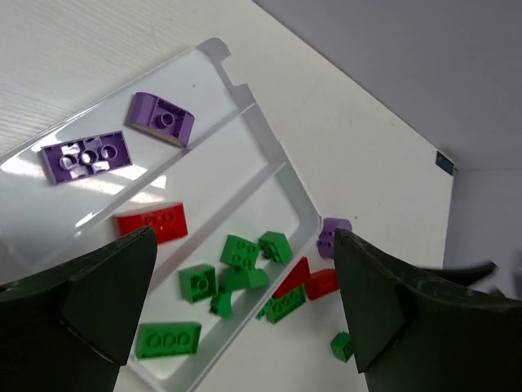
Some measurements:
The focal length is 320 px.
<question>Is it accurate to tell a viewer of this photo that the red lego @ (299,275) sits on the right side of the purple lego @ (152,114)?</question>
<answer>yes</answer>
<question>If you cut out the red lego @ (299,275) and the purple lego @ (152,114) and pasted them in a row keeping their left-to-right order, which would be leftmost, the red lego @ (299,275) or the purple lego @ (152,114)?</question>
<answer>the purple lego</answer>
